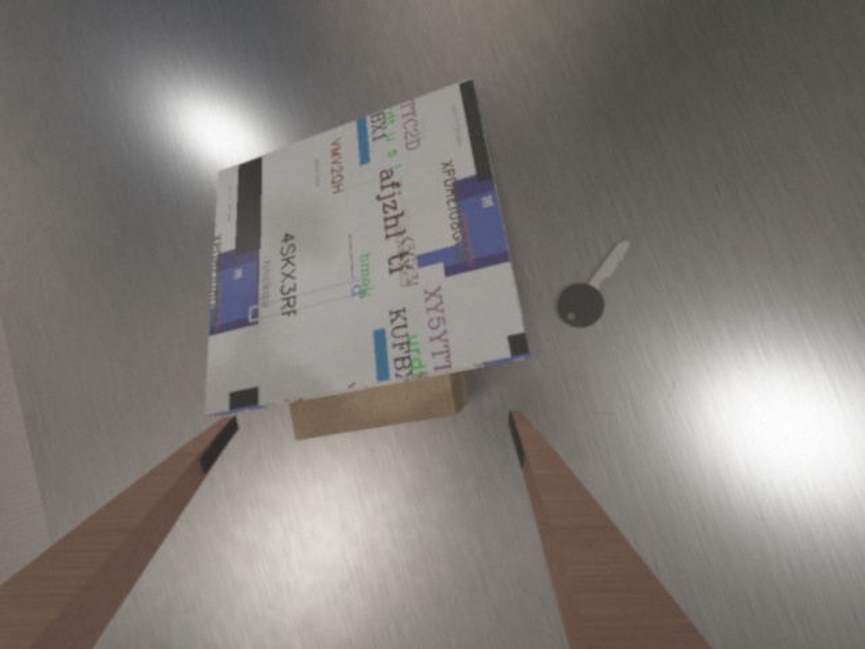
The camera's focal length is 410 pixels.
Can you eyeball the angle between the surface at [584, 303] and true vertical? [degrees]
Approx. 90 deg.
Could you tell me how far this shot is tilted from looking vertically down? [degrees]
Approx. 15 deg.
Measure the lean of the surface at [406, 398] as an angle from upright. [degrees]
Approx. 90 deg.
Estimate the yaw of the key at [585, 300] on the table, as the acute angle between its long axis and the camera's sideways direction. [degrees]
Approx. 70 deg.
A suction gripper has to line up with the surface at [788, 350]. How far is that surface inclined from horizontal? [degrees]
Approx. 0 deg.
